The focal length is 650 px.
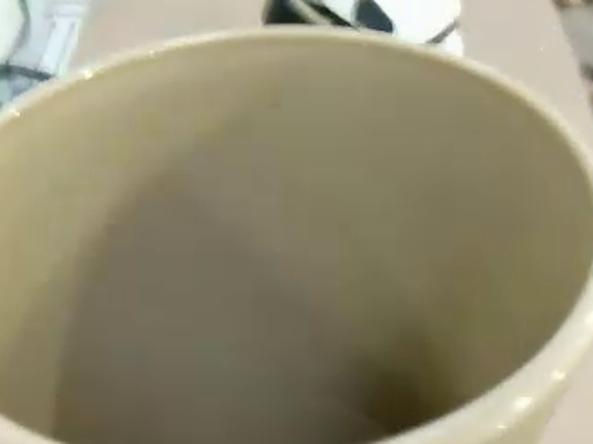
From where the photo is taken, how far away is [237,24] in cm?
70.1

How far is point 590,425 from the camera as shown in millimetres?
503

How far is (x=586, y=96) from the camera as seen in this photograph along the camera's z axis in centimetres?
72.5

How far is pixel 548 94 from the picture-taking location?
2.338 feet
